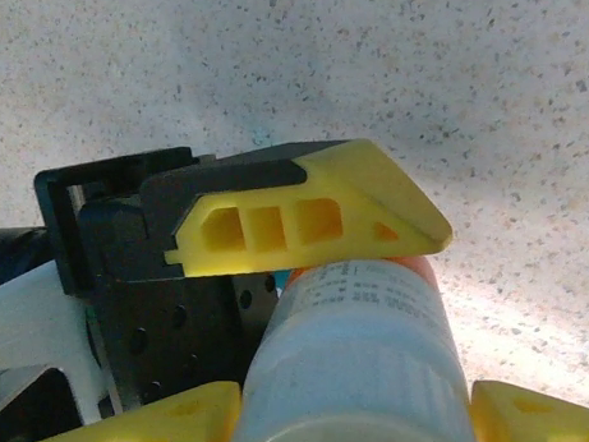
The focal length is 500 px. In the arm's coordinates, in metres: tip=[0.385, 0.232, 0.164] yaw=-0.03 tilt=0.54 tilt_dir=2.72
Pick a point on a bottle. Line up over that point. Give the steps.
Bottle: at (353, 432)
Spot straight below the gripper: (355, 406)
Offset right in the image: about 0.010 m
Offset up in the image: about 0.011 m, ignoring height (the point only appears below the landing spot because of the viewpoint)
Image right, in the arm's axes = (cos(yaw), sin(yaw)) = (cos(-0.03), sin(-0.03)) = (1.000, -0.030)
Image up, in the arm's axes = (-sin(yaw), cos(yaw)) = (0.030, 1.000)
Move = offset right * image right + offset up * image up = 0.010 * (1.000, -0.030) + 0.011 * (0.030, 1.000) = (0.010, 0.011) m
New position = tip + move = (0.385, 0.232) + (0.010, 0.011) = (0.395, 0.243) m
Distance to move = sqrt(0.010^2 + 0.011^2) = 0.015 m
Lined up before moving (within 0.02 m)? 0.015 < 0.02, so yes
